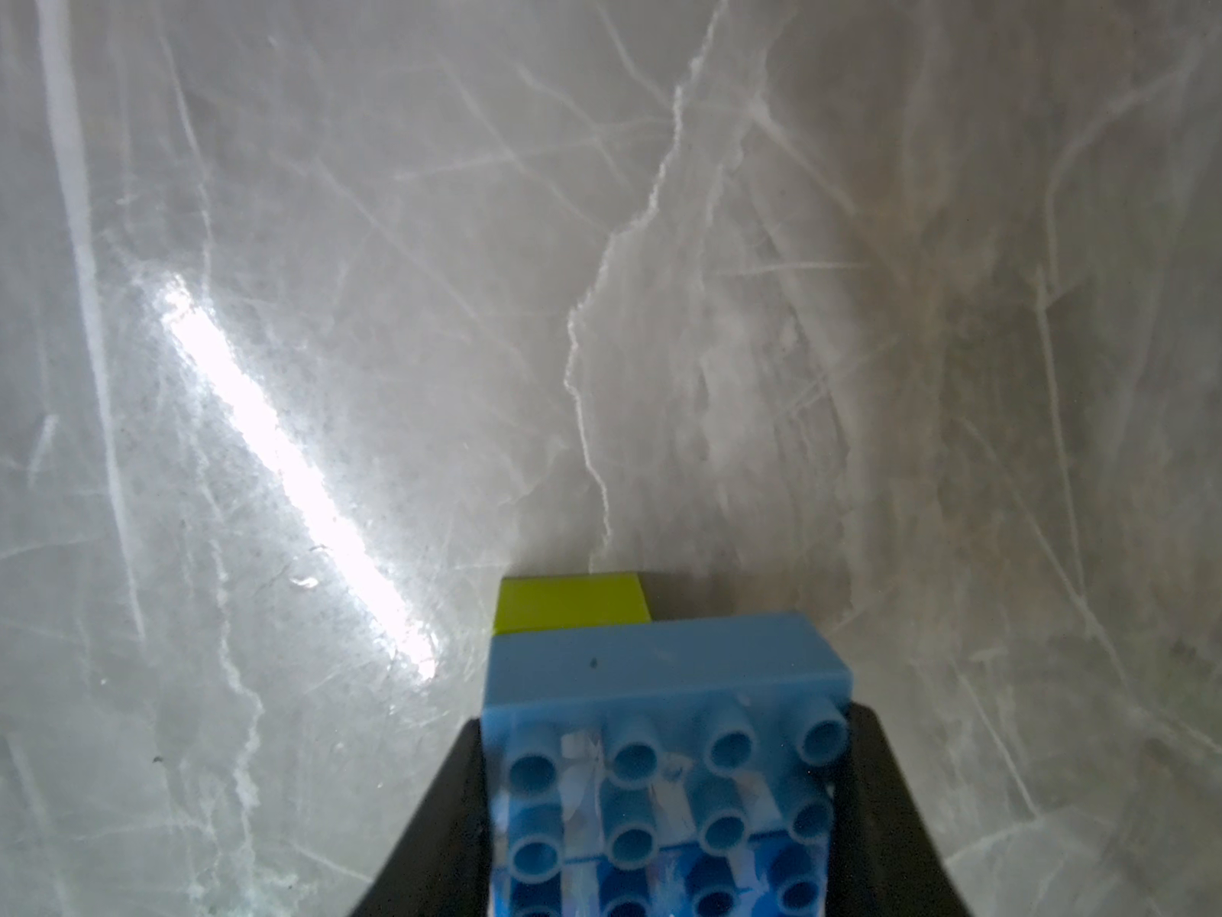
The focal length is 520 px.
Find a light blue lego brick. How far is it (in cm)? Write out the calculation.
Position in the image: (671, 733)
Edge pixels: (486, 765), (831, 765)
Apparent size = 831 - 486 = 345 px
True size ~ 5.6 cm
Distance from the camera = focal length * true size / apparent size = 520 * 5.6 / 345 = 8.4 cm
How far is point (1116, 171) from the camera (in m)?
0.108
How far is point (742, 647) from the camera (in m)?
0.094
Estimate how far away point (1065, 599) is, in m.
0.137
